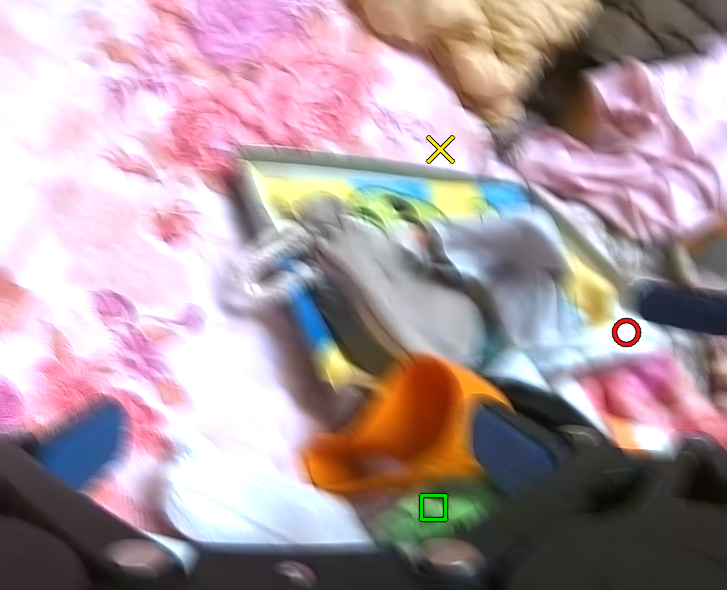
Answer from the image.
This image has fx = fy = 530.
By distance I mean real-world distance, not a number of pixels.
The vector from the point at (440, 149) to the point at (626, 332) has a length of 13 inches.
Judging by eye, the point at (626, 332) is 15 inches from the camera.
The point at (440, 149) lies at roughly 24 inches from the camera.
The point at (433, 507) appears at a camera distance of 8 inches.
